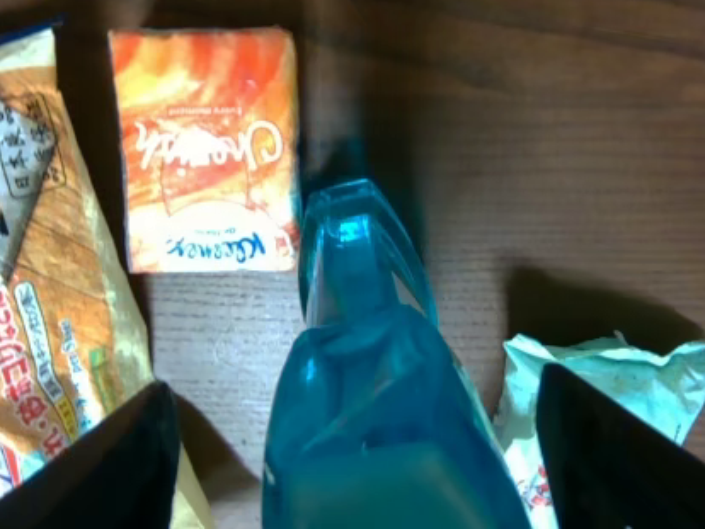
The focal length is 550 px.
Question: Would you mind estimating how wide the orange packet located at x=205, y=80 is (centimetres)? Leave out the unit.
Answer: 4.9

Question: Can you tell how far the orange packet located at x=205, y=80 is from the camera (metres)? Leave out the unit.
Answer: 0.154

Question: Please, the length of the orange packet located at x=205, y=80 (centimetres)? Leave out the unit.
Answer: 6.9

